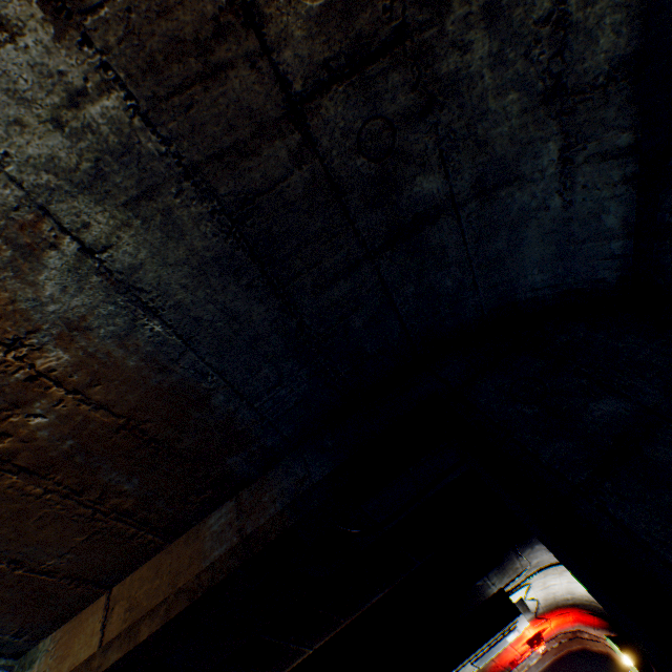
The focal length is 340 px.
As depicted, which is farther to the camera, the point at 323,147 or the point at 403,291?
the point at 403,291

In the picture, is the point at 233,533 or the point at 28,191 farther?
the point at 233,533

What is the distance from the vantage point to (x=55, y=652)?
1331mm

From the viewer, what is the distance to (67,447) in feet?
3.54

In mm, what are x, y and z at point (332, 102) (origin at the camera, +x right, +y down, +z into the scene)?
(-10, -630, 906)

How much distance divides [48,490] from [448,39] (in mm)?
1795

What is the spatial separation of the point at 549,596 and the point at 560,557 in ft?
16.2

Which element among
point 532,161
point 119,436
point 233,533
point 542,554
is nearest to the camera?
point 532,161

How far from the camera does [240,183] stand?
3.07 feet

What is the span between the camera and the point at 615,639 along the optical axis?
338 cm

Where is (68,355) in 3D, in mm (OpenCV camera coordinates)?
(-765, 56, 961)

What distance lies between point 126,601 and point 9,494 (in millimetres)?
649

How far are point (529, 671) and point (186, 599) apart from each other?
9516mm

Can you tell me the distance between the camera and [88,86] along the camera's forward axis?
29.1 inches

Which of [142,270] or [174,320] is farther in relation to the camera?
[174,320]

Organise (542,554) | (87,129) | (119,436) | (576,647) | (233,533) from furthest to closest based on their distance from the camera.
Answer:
(576,647)
(542,554)
(233,533)
(119,436)
(87,129)

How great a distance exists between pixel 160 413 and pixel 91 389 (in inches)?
8.5

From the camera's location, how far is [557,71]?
0.86 metres

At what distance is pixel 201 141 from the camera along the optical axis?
33.9 inches

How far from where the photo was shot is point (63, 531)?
121 cm

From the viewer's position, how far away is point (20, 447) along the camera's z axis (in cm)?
102

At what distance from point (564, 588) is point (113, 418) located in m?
5.50

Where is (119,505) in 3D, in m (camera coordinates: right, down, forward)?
(-0.81, 0.63, 1.25)
